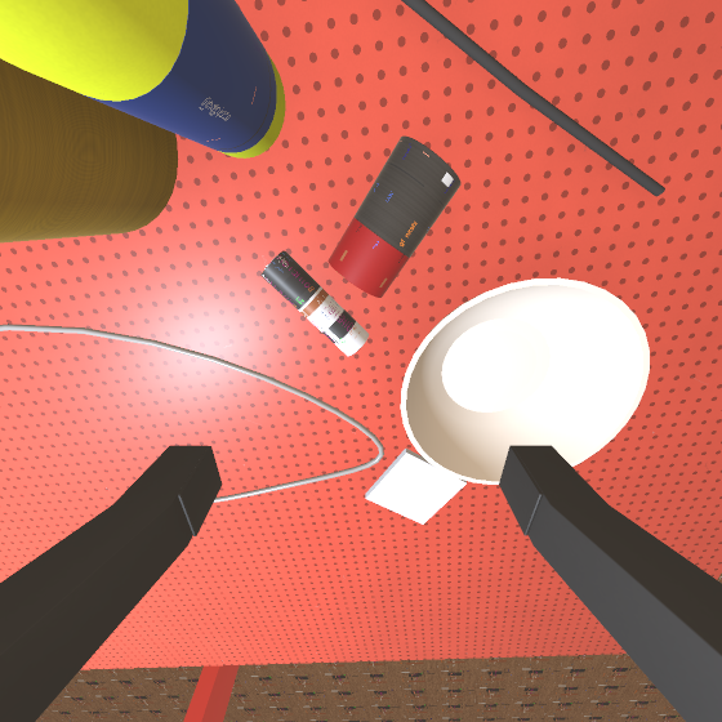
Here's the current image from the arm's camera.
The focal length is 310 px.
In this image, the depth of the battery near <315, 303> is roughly 6.4 inches.
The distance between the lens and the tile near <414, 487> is 9.3 inches.
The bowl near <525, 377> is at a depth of 7.6 inches.
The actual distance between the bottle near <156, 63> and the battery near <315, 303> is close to 4.1 inches.
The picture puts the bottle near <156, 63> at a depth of 2.6 inches.
